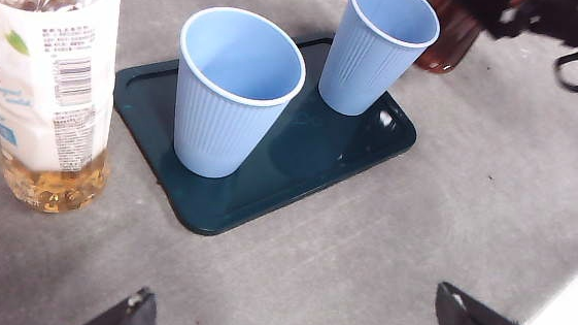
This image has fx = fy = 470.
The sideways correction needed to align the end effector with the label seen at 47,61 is 11.1 centimetres left.
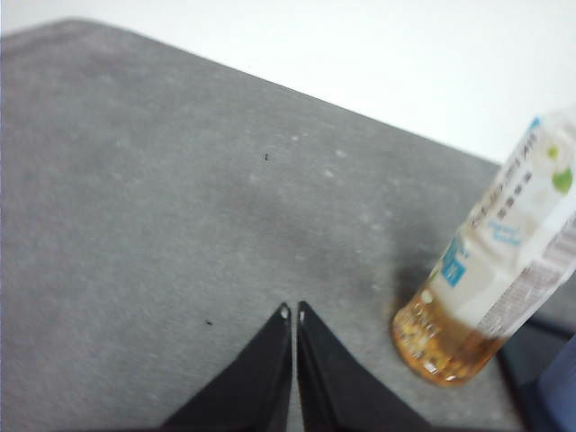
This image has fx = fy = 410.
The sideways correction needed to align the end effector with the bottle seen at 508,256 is 11.6 centimetres right.
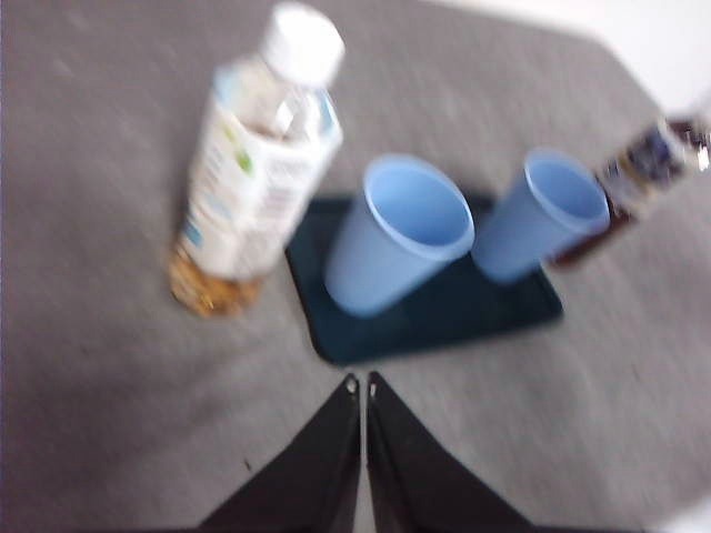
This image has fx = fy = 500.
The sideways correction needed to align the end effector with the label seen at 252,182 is 5.6 centimetres left.
